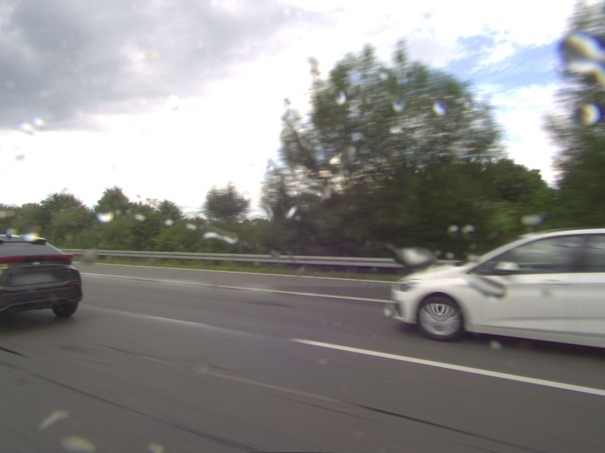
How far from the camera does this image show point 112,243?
89.9 feet

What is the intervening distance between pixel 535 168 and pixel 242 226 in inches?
1348

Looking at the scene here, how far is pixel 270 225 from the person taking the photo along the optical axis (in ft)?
72.8

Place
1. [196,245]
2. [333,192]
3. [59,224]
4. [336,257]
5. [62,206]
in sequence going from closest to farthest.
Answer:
[336,257] → [333,192] → [196,245] → [59,224] → [62,206]

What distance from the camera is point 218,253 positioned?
69.1ft

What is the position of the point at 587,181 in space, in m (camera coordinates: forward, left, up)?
(12.16, -9.08, 1.38)

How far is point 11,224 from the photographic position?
202 feet

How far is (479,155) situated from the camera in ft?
52.8

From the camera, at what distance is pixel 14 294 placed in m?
4.86

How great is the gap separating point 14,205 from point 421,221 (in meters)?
76.6

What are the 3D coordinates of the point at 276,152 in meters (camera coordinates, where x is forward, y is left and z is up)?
(17.36, 1.20, 3.32)

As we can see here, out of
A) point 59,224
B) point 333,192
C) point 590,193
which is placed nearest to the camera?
point 590,193

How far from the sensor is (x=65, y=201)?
5960cm

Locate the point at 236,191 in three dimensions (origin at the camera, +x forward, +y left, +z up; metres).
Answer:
(25.37, 4.52, 2.29)

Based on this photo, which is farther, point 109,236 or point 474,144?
point 109,236

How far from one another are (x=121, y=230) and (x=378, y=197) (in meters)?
22.3

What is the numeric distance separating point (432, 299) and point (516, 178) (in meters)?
40.8

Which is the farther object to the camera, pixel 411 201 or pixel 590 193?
pixel 411 201

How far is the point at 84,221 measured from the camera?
5068 cm

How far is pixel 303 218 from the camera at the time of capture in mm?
19362

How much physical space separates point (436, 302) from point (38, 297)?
18.8 ft

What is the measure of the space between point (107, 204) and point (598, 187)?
5346cm
